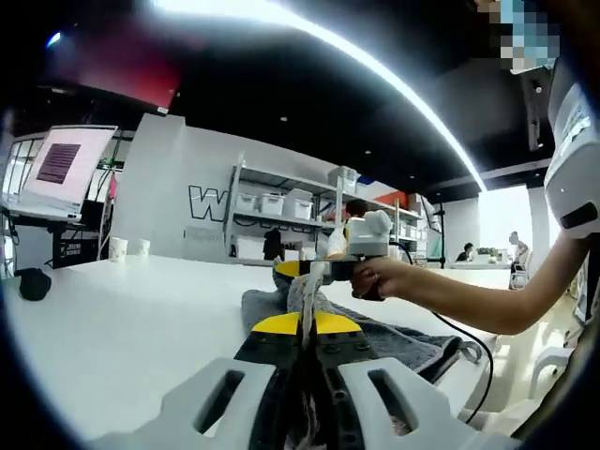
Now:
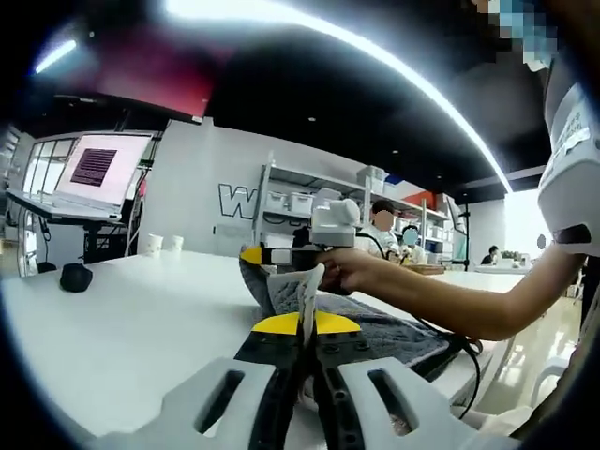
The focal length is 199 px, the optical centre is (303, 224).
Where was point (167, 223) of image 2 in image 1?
[136, 227]
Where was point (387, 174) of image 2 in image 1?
[359, 175]
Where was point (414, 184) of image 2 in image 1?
[387, 184]
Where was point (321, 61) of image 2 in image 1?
[296, 60]
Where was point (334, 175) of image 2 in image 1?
[305, 176]
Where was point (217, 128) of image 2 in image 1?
[189, 128]
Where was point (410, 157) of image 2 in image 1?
[382, 157]
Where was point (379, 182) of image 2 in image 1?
[351, 182]
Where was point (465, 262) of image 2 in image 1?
[441, 260]
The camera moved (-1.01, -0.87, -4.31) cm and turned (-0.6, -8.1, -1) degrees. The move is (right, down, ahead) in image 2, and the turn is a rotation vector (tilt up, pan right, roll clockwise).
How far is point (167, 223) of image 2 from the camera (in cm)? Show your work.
Same point in image 1: (136, 227)
Lens distortion: too large to triangulate
Estimated depth ~ 217.5 cm
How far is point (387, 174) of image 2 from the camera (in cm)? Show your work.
Same point in image 1: (359, 175)
Lens distortion: too large to triangulate
Estimated depth ~ 389.3 cm
